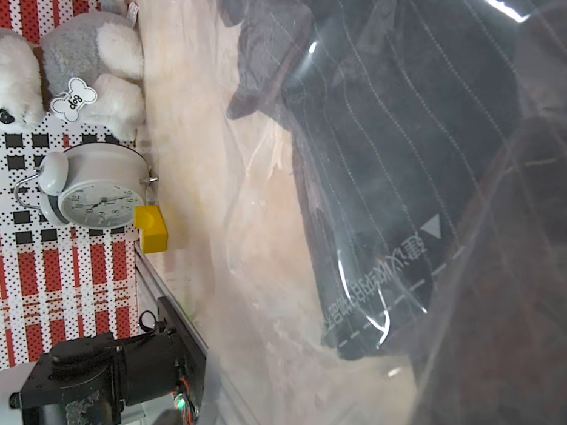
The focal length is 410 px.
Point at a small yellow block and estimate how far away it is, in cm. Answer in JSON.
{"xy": [148, 216], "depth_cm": 51.9}
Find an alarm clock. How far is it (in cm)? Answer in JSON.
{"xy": [95, 177], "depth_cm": 49.0}
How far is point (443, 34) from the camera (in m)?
0.105
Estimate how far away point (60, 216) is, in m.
0.518
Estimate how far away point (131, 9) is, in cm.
56.8
